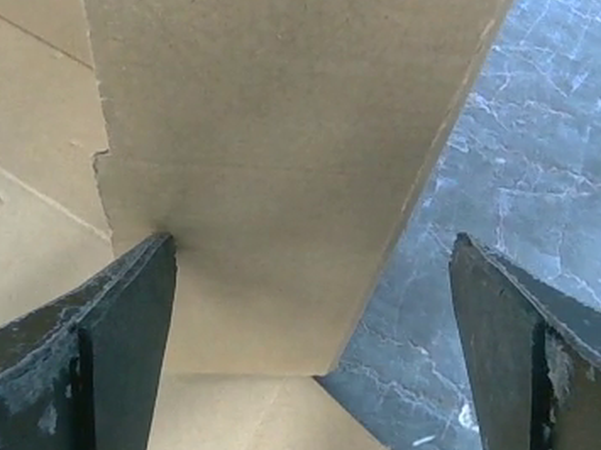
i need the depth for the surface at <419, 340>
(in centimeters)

24.9 centimeters.

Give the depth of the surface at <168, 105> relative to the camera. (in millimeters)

118 millimeters.

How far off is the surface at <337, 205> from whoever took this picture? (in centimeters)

14.4 centimeters.

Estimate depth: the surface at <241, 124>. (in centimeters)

12.2 centimeters.

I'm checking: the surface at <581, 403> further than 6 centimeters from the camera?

Yes.

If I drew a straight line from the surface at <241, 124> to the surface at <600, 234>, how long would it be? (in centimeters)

18.9 centimeters.

